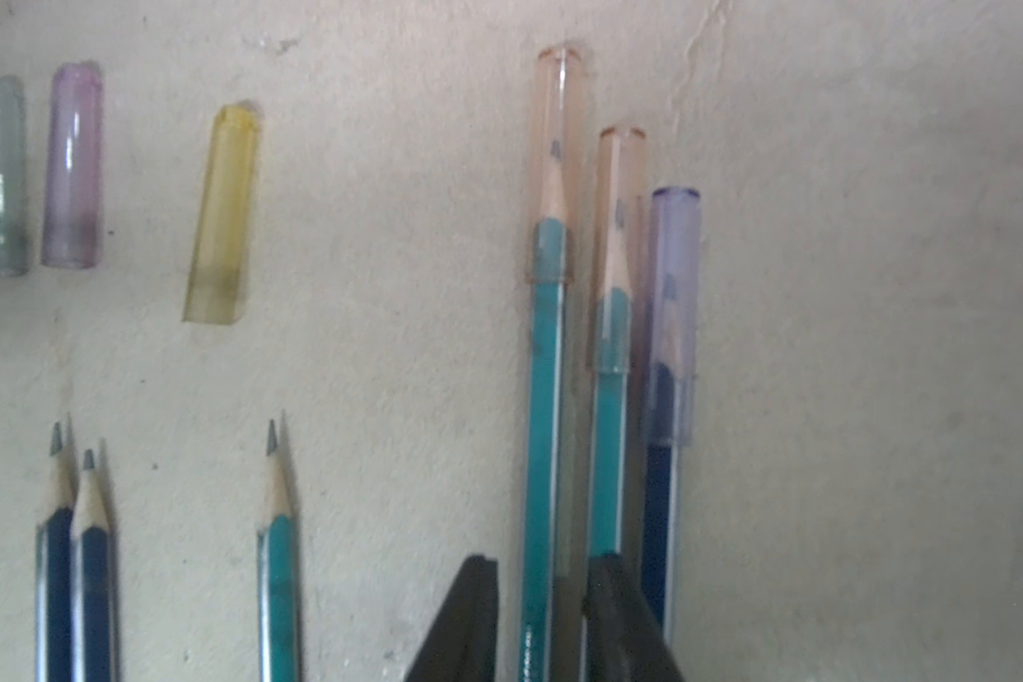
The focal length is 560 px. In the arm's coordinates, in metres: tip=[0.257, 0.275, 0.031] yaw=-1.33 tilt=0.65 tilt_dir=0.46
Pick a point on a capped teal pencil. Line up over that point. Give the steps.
Capped teal pencil: pixel (543, 432)
Going straight down, the gripper lands at: (558, 568)
Gap right in the picture: about -0.003 m
Gap up in the picture: about 0.024 m
Picture right, in the arm's axes = (cos(yaw), sin(yaw)) = (cos(-1.33), sin(-1.33)) = (0.238, -0.971)
Picture up, in the arm's axes = (-sin(yaw), cos(yaw)) = (0.971, 0.238)
Move = gap right * picture right + gap up * picture up = -0.003 * (0.238, -0.971) + 0.024 * (0.971, 0.238) = (0.023, 0.009) m
Target = tip + move = (0.257, 0.275) + (0.023, 0.009) = (0.280, 0.284) m
Length of the move = sqrt(0.023^2 + 0.009^2) = 0.025 m
Lined up before moving (within 0.02 m)? 0.025 >= 0.02, so no
